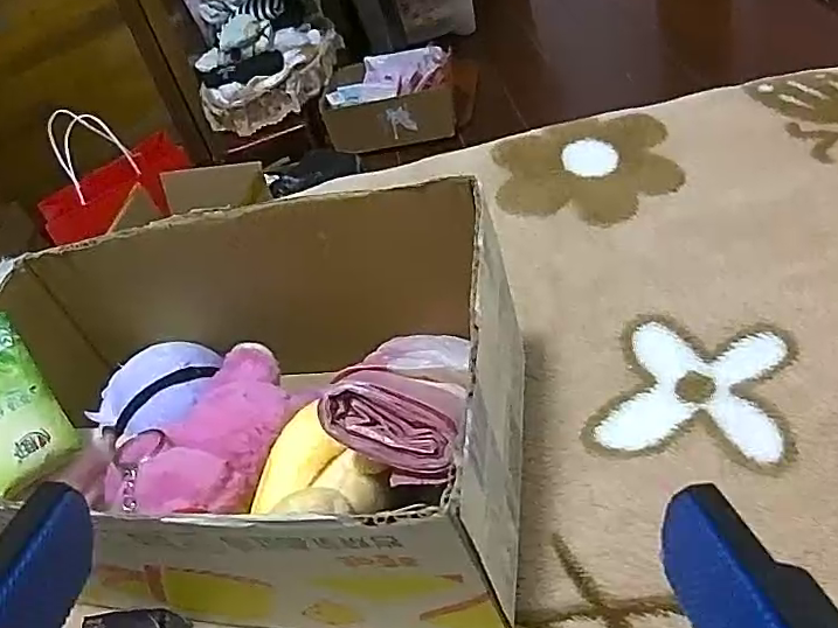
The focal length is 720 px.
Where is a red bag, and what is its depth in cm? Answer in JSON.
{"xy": [78, 211], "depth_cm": 93.9}
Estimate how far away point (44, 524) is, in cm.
9.4
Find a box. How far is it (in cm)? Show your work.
Pixel: (416, 116)
Opposite edges: (326, 132), (456, 105)
Apparent size = √((456 − 326)² + (132 − 105)²) = 133 px
Physical size ≈ 23.8 cm
Distance from the camera = focal length × physical size ÷ apparent size = 720 × 23.8 ÷ 133 = 128.8 cm
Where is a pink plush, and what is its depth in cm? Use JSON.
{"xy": [202, 463], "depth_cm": 25.7}
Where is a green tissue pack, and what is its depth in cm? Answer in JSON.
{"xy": [7, 432], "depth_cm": 27.1}
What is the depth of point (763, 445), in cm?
25.9
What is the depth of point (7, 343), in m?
0.290
